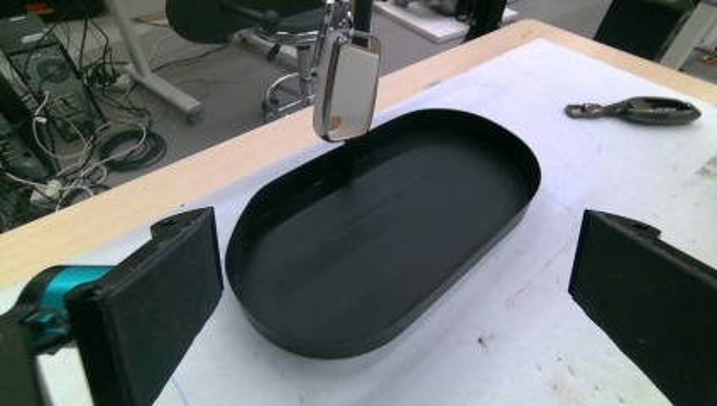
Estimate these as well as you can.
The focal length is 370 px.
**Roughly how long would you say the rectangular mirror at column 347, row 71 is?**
It measures roughly 6.1 cm.

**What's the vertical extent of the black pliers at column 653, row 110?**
It stands 2.1 cm high.

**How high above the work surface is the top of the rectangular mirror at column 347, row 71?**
Its top is 16.1 cm up.

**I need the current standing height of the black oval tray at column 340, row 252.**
I'd say 2.6 cm.

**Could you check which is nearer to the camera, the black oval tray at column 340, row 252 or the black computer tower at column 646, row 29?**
the black oval tray

